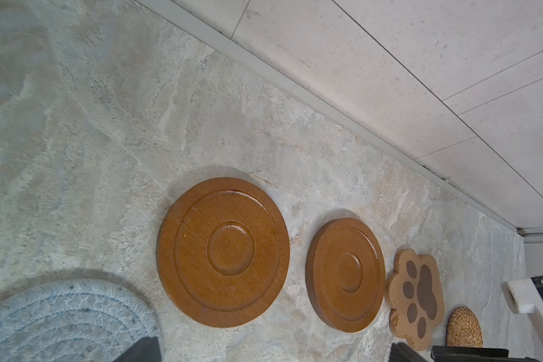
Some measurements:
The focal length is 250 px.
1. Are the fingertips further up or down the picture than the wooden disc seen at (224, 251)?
down
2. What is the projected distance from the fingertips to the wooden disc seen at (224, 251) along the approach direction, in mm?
104 millimetres
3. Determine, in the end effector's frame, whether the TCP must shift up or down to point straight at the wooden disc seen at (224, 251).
down
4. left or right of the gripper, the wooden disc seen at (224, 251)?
left
